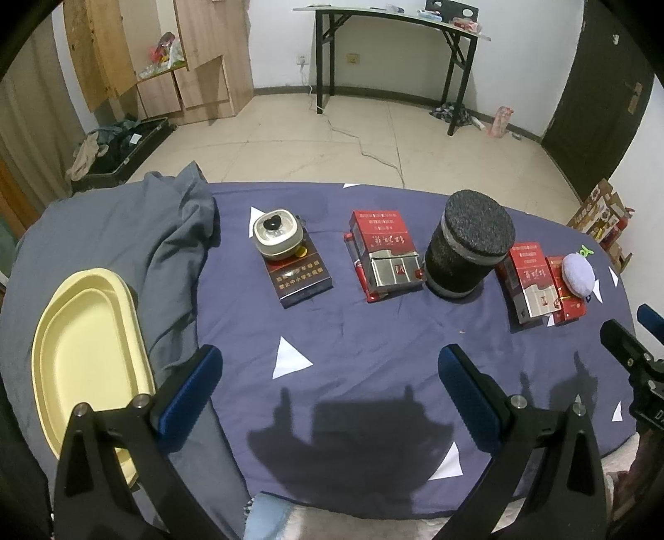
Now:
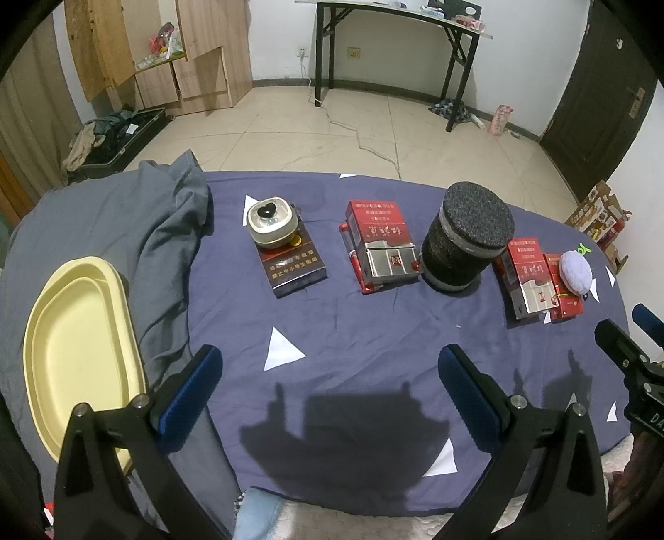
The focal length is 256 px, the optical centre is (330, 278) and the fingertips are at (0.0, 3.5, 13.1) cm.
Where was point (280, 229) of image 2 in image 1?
[286, 241]
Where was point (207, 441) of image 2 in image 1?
[216, 448]
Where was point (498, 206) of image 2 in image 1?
[499, 213]
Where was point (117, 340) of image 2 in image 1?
[127, 351]
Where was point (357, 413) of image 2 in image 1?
[363, 419]
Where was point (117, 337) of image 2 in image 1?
[127, 348]
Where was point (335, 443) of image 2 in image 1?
[340, 447]
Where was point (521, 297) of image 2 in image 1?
[523, 302]
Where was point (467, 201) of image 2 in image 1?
[468, 209]
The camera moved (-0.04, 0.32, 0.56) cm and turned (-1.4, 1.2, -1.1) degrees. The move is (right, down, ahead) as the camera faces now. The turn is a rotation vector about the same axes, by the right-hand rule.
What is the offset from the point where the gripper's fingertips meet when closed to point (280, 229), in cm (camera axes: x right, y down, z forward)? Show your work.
Same point in image 1: (286, 241)
Lens distortion: small
Without the rotation = (286, 241) rotated by (1.4, -1.2, 1.1) degrees = (281, 234)
Parallax in y = 234 - 229 = 5 px, too small to triangulate
Estimated depth ≈ 21.4 cm
Right of the camera ≈ -4.3 cm
Down from the camera ≈ -4.2 cm
Offset = (right, down, depth) - fingertips = (-4.3, -4.2, 21.4) - (0.0, 3.5, 13.1) = (-4.3, -7.7, 8.3) cm
Between the fingers? no
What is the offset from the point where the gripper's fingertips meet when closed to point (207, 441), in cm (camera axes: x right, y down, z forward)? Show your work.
Same point in image 1: (216, 448)
Lens distortion: too large to triangulate
Estimated depth ≈ 17.1 cm
Right of the camera ≈ -10.7 cm
Down from the camera ≈ 14.3 cm
Offset = (right, down, depth) - fingertips = (-10.7, 14.3, 17.1) - (0.0, 3.5, 13.1) = (-10.7, 10.8, 4.0) cm
Between the fingers? no
